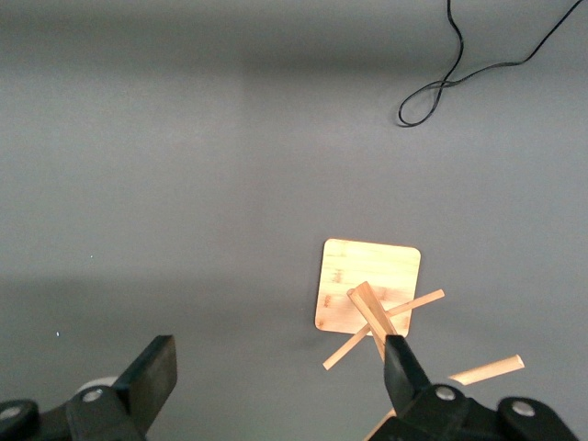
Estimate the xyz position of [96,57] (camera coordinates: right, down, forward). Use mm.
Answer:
(-322, -266, 568)

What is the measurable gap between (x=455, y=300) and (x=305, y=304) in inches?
10.14

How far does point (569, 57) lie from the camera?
55.1cm

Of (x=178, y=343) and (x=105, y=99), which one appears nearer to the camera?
(x=105, y=99)

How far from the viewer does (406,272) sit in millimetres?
592

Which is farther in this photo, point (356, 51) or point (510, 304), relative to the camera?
point (510, 304)

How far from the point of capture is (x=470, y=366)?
62.4 centimetres

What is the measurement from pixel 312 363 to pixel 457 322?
262 millimetres

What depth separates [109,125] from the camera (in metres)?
0.582

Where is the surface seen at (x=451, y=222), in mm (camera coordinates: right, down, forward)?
(258, 2, 590)

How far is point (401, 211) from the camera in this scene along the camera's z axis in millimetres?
590

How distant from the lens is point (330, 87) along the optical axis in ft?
1.857

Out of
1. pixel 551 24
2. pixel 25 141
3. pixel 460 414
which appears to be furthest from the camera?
pixel 25 141

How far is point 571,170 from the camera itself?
0.574 m

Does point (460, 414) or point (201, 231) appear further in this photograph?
point (201, 231)

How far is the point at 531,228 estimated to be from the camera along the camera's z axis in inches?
23.16

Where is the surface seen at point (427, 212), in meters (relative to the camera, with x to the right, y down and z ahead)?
(0.218, -0.015, 0.589)

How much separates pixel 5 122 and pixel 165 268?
14.10 inches

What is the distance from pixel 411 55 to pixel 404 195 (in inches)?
8.67

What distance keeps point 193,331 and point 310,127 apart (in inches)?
15.99

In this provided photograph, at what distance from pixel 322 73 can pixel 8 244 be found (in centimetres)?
61.2

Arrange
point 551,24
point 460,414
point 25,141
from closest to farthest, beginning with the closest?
point 460,414
point 551,24
point 25,141

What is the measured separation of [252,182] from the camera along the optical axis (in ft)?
1.934
